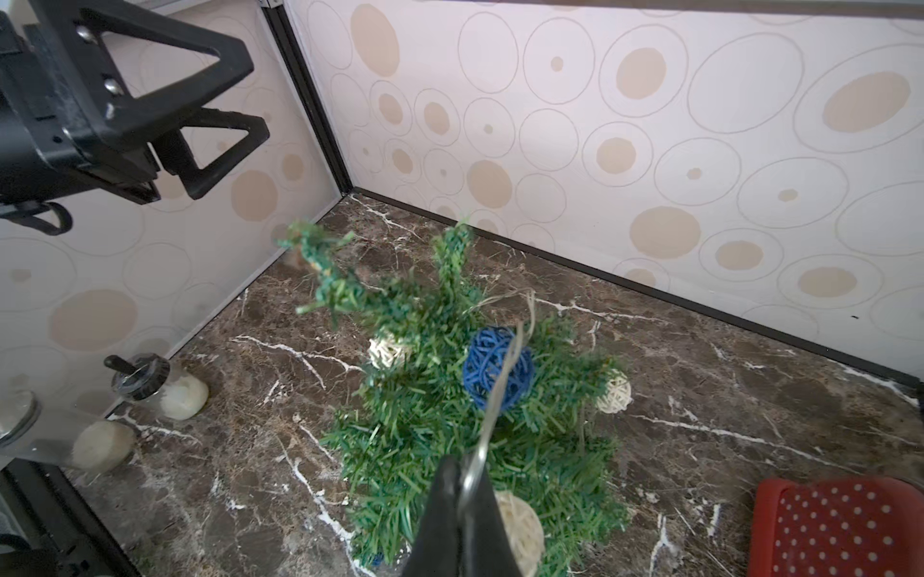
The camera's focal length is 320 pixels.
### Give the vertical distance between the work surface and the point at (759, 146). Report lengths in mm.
256 mm

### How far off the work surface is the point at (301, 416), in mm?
0 mm

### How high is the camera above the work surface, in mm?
505 mm

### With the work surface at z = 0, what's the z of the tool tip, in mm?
400 mm

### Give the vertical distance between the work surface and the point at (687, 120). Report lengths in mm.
271 mm

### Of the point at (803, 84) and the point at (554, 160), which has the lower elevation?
the point at (554, 160)

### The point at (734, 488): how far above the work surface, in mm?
0 mm

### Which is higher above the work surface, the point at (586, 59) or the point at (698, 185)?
the point at (586, 59)

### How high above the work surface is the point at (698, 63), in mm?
335 mm

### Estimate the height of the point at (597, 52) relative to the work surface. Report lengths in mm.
334 mm

